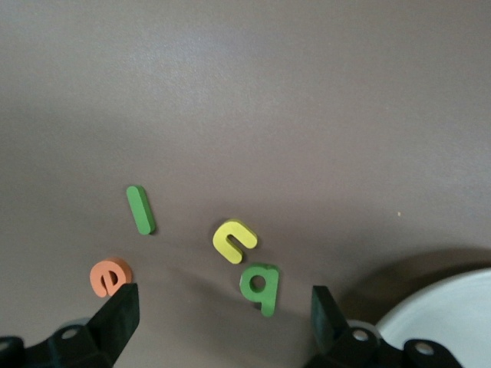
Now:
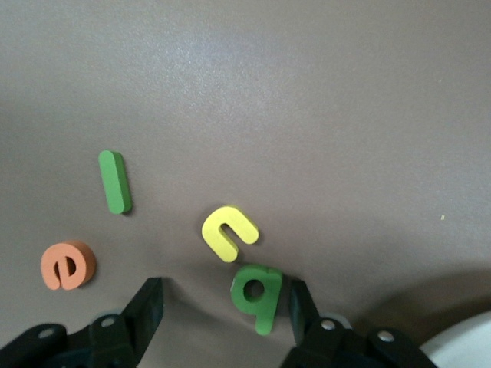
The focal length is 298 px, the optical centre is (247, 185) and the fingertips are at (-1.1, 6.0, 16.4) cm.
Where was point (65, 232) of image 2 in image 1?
[106, 252]
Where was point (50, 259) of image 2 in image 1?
[96, 274]
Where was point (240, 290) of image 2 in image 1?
[247, 284]
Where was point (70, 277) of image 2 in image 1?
[114, 286]
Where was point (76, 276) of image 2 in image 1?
[118, 285]
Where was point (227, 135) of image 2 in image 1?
[227, 156]
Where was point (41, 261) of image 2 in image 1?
[89, 276]
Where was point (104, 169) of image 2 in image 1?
[131, 201]
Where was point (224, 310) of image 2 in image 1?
[236, 300]
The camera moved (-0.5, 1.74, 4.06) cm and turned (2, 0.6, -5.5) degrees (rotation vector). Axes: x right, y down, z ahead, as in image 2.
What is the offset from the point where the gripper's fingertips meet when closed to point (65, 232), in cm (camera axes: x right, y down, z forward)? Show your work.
In image 1: (106, 252)
Lens distortion: small
Without the rotation = (106, 252) rotated by (-2, -0.6, 5.5) degrees = (95, 249)
Disparity in x = 95 - 65 = 30 px
Pixels from centre = 95 - 247 = -152 px
Depth = (focal length * move right - pixels from centre * move ahead) / disparity = (298 * (-0.5) - (-152) * 4.06) / 30 = (-149 - (-617.12)) / 30 = 468.12 / 30 = 15.6 cm
Right of the camera = (x - centre x) * depth / focal length = (65 - 247) * 15.6 / 298 = -9.5 cm
Down from the camera = (y - centre y) * depth / focal length = (232 - 185) * 15.6 / 298 = 2.5 cm
From the fingertips = (right, down, depth) - fingertips = (-9.5, 2.5, 15.6) - (-1.1, 6.0, 16.4) = (-8.4, -3.5, -0.8) cm
Would the fingertips close on that exact spot? no
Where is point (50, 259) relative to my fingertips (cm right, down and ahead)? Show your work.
In image 1: (96, 274)
Lens distortion: small
Without the rotation = (96, 274) rotated by (-2, -0.6, 5.5) degrees = (82, 271)
Disparity in x = 82 - 50 = 32 px
Pixels from centre = 82 - 247 = -165 px
Depth = (focal length * move right - pixels from centre * move ahead) / disparity = (298 * (-0.5) - (-165) * 4.06) / 32 = (-149 - (-669.9)) / 32 = 520.9 / 32 = 16.3 cm
Right of the camera = (x - centre x) * depth / focal length = (50 - 247) * 16.3 / 298 = -10.8 cm
Down from the camera = (y - centre y) * depth / focal length = (259 - 185) * 16.3 / 298 = 4.0 cm
From the fingertips = (right, down, depth) - fingertips = (-10.8, 4.0, 16.3) - (-1.1, 6.0, 16.4) = (-9.7, -2.0, -0.1) cm
Would the fingertips close on that exact spot? no
